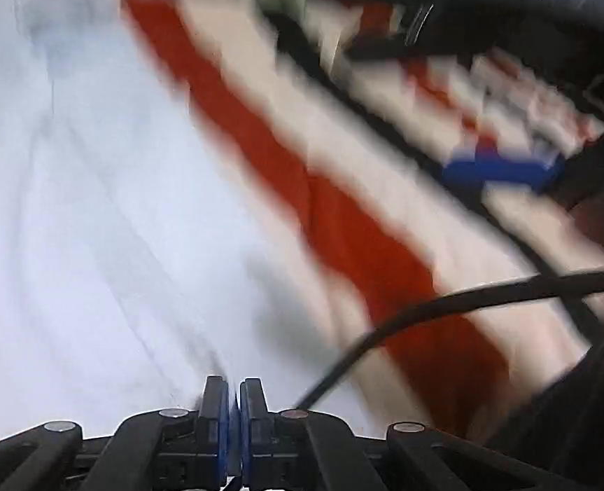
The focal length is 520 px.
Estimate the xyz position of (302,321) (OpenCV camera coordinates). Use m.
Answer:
(0.000, 0.040, 0.279)

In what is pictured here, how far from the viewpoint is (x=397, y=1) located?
1.451m

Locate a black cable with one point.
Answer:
(474, 303)

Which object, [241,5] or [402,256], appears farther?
[241,5]

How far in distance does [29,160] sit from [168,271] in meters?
0.132

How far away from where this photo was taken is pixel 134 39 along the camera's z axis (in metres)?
0.544

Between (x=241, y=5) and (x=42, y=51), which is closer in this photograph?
(x=42, y=51)

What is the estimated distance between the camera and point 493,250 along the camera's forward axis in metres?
0.416

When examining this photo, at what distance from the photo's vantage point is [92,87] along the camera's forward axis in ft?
1.292

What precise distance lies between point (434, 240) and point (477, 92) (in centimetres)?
53.9

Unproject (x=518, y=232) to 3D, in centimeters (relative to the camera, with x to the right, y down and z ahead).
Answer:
(21.3, -1.4, 48.1)

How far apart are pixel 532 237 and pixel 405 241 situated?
18.7cm

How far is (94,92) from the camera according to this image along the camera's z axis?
387 millimetres

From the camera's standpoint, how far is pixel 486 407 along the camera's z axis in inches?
11.12

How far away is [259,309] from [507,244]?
0.917ft

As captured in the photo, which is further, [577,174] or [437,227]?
[437,227]

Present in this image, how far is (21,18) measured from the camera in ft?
1.506

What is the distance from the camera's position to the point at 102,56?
45.6cm
